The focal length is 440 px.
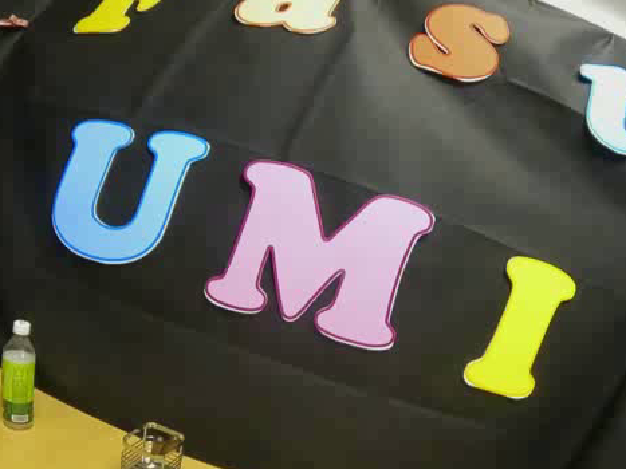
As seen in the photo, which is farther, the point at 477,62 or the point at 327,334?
the point at 477,62

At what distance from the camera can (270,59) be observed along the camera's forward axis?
32.36 inches

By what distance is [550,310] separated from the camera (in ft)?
2.359

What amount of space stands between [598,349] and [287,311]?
0.610 meters

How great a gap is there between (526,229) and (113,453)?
872 mm

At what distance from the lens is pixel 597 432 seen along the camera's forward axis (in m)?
0.675

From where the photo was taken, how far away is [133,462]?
527mm

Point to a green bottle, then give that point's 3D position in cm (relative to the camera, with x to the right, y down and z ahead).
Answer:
[18,377], at (-51.2, 23.1, 58.1)

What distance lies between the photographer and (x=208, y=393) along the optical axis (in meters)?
0.735

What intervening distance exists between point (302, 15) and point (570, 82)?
589mm

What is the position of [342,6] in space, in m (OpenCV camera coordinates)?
(0.035, -0.579, 0.837)

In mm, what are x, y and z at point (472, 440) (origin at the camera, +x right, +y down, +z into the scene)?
(290, 433, 689)

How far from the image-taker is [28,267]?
80.2 cm

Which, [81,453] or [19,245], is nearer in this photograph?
[81,453]

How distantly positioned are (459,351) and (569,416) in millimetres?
294

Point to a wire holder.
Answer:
[150,461]

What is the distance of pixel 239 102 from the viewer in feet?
2.656

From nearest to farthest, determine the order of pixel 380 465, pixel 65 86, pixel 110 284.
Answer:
pixel 380 465
pixel 110 284
pixel 65 86

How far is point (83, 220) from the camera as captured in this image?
2.621 ft
